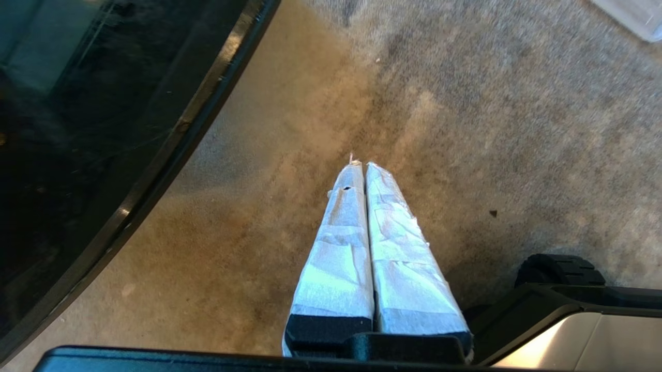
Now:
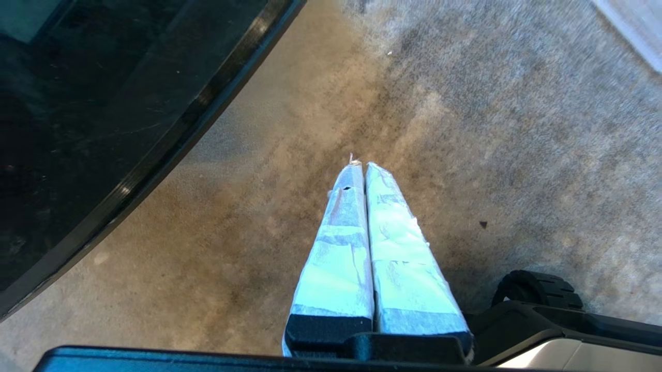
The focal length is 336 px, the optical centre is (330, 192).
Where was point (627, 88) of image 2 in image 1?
[617, 60]
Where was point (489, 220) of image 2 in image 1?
[499, 208]
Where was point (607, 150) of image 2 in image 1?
[608, 124]
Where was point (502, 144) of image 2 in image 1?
[501, 132]
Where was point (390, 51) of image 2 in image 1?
[378, 58]
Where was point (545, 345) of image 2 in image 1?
[565, 320]
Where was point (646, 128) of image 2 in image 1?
[645, 98]
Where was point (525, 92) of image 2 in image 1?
[516, 79]
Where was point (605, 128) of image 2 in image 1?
[602, 103]
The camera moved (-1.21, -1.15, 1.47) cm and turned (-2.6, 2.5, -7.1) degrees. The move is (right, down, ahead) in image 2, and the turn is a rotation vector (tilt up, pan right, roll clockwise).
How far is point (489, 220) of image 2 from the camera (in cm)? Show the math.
Same point in image 1: (499, 208)
Lens distortion: small
Without the rotation = (499, 208) rotated by (2.6, -2.5, 7.1) degrees = (478, 212)
Disparity in x = 478 − 489 = -11 px
Pixels from centre = 478 − 330 = 148 px
Depth = (focal length × move right − pixels from centre × move ahead) ÷ disparity = (336 × (-1.21) − 148 × 1.47) ÷ (-11) = (-406.56 − 217.56) ÷ (-11) = -624.12 ÷ (-11) = 56.7 cm
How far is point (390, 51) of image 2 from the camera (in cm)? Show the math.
Same point in image 1: (378, 58)
Lens distortion: small
Without the rotation = (378, 58) rotated by (2.6, -2.5, 7.1) degrees = (381, 47)
Disparity in x = 381 − 390 = -9 px, too small to triangulate
Estimated depth ≈ 52.8 cm
